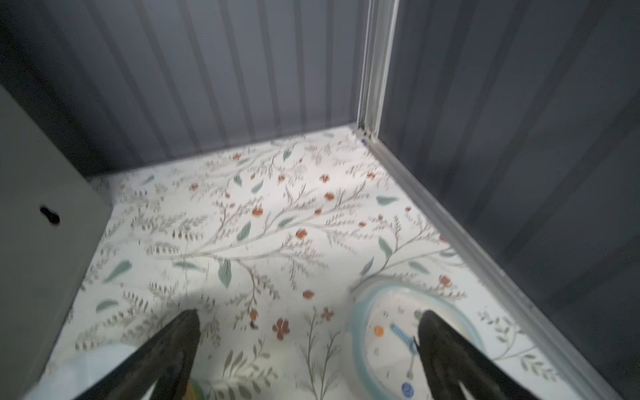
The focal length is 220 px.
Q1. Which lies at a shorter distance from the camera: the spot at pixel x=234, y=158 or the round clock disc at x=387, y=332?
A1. the round clock disc at x=387, y=332

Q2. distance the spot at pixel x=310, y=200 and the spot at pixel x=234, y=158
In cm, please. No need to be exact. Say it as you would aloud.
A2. eighteen centimetres

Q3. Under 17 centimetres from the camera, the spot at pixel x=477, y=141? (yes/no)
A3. no

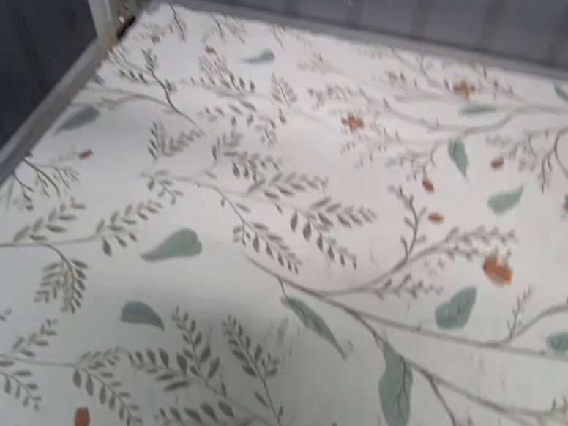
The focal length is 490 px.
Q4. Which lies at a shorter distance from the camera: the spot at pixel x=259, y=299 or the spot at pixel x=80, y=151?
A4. the spot at pixel x=259, y=299

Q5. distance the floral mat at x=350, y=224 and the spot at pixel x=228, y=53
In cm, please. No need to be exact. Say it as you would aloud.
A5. seventeen centimetres

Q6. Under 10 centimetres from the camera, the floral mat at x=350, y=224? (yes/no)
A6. no

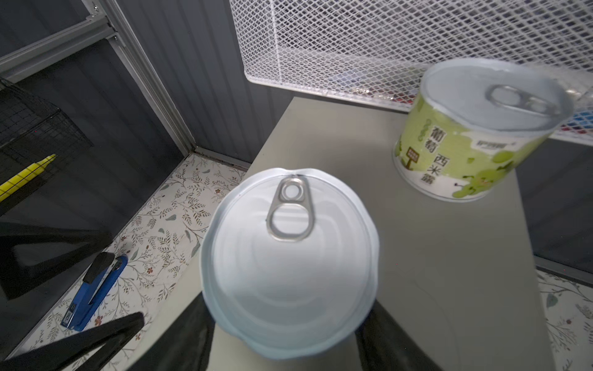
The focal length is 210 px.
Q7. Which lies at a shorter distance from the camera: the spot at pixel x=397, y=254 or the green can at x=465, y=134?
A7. the green can at x=465, y=134

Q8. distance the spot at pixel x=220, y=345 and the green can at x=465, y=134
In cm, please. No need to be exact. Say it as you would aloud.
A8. eighteen centimetres

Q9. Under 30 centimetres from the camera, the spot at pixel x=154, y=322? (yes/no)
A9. yes

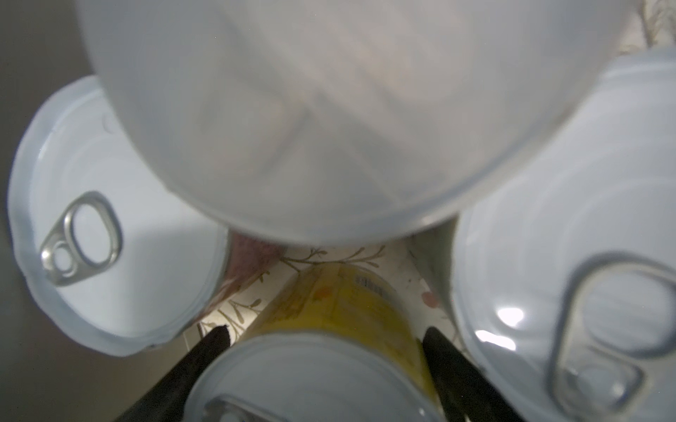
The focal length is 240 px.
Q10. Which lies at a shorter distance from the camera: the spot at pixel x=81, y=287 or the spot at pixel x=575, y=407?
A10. the spot at pixel x=575, y=407

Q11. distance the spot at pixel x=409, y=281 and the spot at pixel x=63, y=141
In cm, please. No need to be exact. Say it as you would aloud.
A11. thirteen centimetres

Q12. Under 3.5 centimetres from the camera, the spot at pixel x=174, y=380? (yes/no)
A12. no

